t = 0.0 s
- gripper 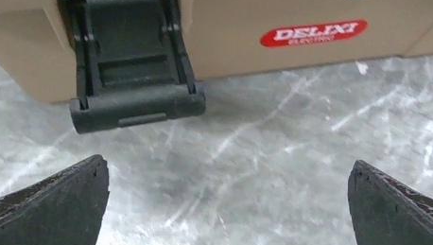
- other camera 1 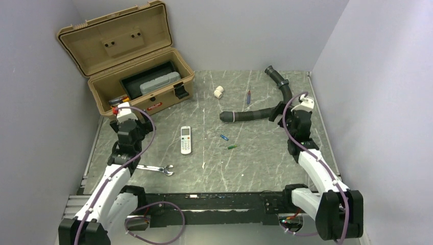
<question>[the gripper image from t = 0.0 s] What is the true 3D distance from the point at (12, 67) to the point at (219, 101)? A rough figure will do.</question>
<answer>15 cm</answer>
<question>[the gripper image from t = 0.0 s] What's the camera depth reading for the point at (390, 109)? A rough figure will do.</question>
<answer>34 cm</answer>
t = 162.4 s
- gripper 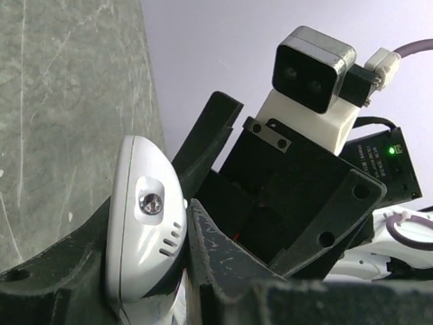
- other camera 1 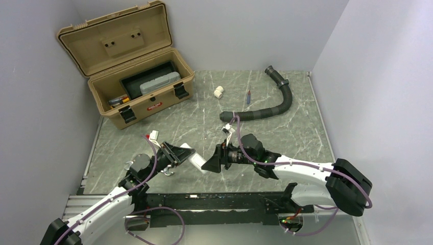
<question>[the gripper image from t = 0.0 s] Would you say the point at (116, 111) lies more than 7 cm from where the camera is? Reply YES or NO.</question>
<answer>YES</answer>
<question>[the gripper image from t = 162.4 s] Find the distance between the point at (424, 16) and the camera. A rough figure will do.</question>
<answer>73 cm</answer>
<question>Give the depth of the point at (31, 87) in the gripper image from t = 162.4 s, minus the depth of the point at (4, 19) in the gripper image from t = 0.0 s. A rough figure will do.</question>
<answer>13 cm</answer>
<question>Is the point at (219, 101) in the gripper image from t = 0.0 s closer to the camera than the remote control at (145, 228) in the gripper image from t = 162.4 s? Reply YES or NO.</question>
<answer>NO</answer>
